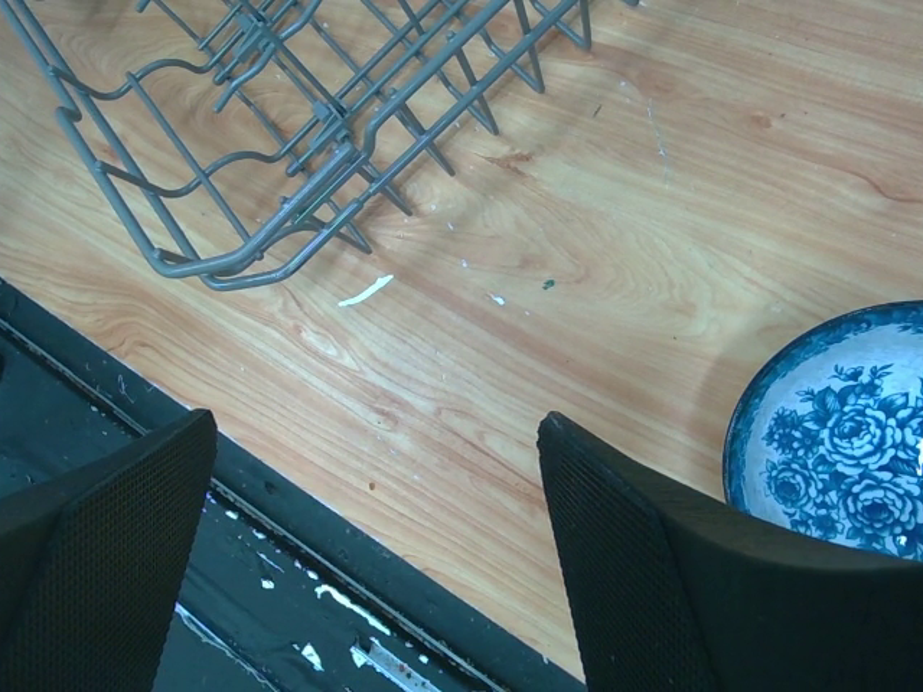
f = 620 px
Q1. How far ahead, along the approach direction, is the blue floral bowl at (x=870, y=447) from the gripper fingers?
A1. 4.3 centimetres or so.

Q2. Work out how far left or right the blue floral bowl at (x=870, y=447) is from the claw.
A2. That's 19.0 centimetres right.

